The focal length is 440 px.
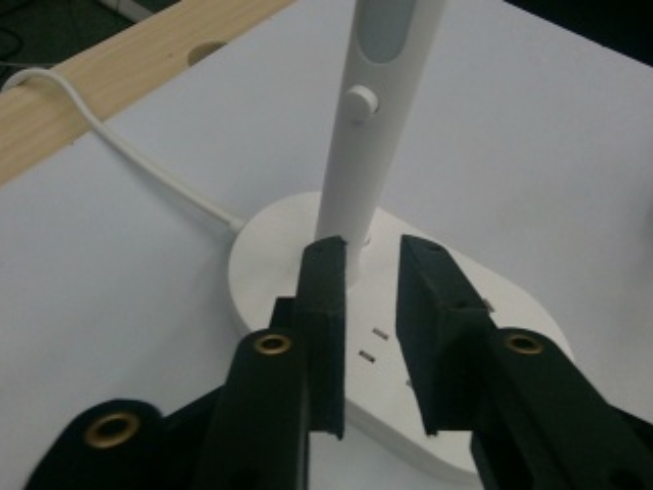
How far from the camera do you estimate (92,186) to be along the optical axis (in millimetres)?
266

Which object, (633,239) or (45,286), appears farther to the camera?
(633,239)

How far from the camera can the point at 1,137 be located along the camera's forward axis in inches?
11.95

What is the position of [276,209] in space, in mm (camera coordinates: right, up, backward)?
(-26, 19, -236)

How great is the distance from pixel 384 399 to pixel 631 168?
0.912ft

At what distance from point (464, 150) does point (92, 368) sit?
0.27 metres

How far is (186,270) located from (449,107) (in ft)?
0.76

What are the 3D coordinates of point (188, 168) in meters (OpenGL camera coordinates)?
(-0.087, 0.049, -0.282)

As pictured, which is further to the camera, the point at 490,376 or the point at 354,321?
the point at 354,321

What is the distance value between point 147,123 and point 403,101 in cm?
22.7

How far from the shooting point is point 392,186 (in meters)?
0.29

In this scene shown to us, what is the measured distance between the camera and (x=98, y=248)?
0.24 meters

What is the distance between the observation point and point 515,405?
0.06 m

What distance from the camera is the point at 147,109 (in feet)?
1.00

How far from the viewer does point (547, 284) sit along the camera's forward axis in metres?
0.27

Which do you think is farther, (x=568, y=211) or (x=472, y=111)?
(x=472, y=111)

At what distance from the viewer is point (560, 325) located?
0.828 feet

